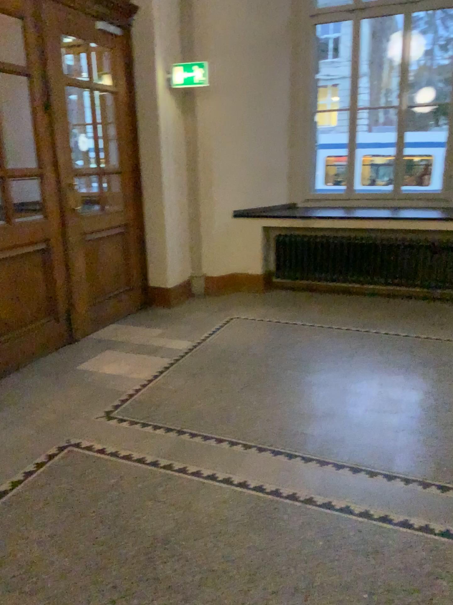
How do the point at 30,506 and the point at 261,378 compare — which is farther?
the point at 261,378

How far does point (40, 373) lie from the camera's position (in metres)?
3.62

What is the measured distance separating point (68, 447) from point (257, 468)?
1.02 metres

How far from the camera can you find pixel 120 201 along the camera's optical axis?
4779 millimetres

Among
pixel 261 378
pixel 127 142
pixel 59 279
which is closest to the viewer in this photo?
pixel 261 378

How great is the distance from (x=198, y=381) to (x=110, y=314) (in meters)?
1.64

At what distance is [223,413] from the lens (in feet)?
9.91

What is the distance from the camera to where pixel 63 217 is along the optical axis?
4048mm

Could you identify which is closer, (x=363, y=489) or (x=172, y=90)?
(x=363, y=489)

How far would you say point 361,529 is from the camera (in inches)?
81.1

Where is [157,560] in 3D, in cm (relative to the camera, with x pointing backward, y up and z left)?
(-192, -98, 26)

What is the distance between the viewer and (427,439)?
2707 mm

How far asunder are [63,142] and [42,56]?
2.01 feet

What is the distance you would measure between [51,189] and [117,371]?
1.52 m

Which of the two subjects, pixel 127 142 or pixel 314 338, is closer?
pixel 314 338

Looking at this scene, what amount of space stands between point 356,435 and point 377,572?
37.6 inches

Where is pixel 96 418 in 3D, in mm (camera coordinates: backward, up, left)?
(-2974, -689, 772)

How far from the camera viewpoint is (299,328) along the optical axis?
14.7 ft

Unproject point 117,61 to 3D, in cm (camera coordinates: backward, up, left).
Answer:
(-449, 218, 98)

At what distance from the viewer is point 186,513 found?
218 centimetres

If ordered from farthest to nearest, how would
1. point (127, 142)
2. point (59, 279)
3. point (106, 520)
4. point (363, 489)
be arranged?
1. point (127, 142)
2. point (59, 279)
3. point (363, 489)
4. point (106, 520)

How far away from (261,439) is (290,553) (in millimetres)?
817

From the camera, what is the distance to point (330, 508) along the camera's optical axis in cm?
219
